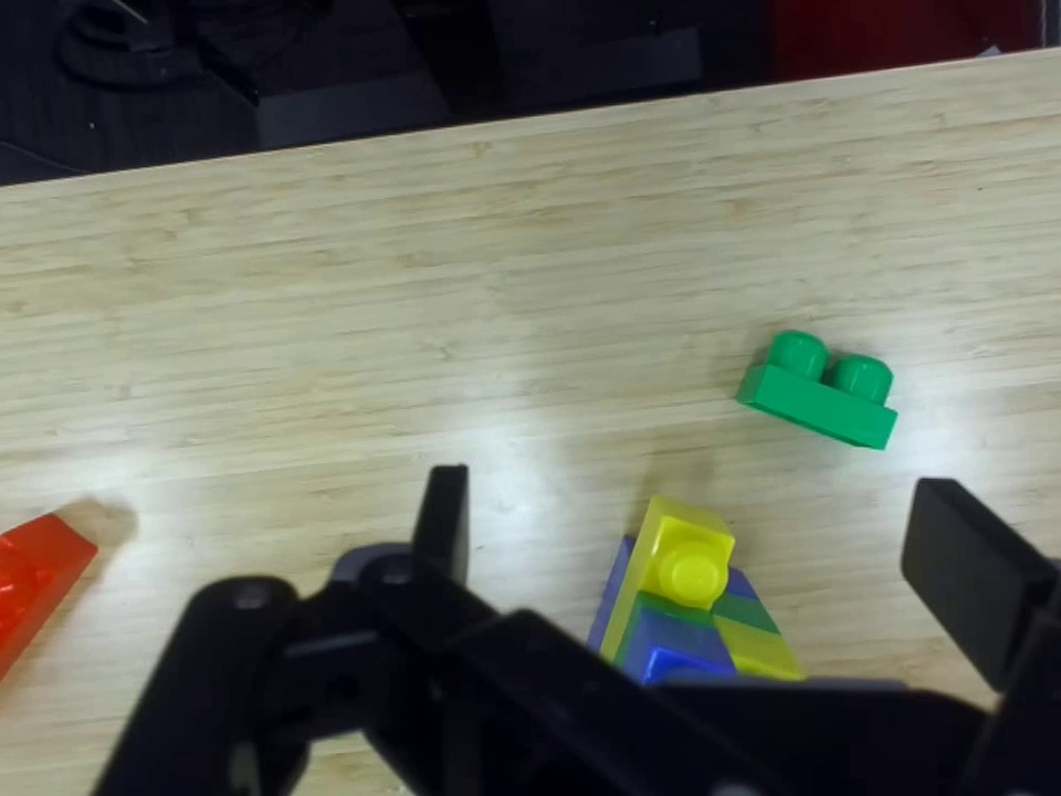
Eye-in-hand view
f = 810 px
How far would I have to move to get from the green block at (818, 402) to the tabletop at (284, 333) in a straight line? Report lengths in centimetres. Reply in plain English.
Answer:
I get 26.2 cm.
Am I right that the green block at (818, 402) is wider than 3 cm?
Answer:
Yes
